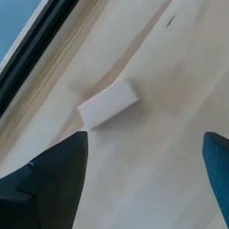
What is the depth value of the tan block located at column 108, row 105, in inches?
10.4
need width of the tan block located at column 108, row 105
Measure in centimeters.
3.0
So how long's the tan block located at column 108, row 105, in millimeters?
64
